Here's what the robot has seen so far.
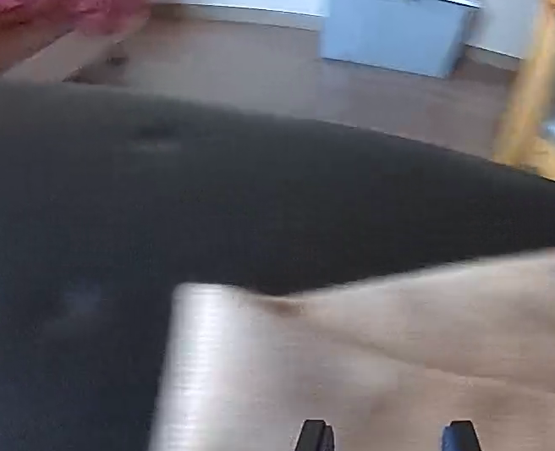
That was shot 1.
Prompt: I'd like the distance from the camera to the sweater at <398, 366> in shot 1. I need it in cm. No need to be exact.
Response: ~15 centimeters

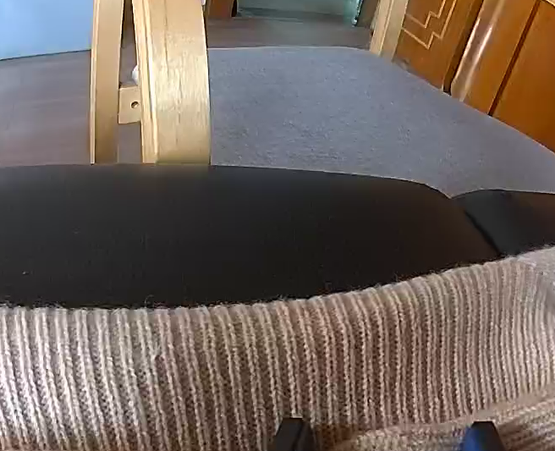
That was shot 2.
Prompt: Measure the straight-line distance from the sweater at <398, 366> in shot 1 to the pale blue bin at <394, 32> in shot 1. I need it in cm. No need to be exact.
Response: ~192 centimeters

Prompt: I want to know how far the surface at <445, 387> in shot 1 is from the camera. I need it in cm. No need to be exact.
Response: ~14 centimeters

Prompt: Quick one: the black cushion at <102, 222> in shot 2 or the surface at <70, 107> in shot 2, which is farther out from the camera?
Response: the surface at <70, 107> in shot 2

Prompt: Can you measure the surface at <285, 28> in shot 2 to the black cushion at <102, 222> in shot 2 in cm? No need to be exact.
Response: ~230 centimeters

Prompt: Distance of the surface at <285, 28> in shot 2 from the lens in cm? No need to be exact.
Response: ~231 centimeters

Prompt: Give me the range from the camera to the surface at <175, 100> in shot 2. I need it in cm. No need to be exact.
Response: ~27 centimeters

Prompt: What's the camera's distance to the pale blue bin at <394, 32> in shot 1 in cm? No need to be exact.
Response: ~185 centimeters

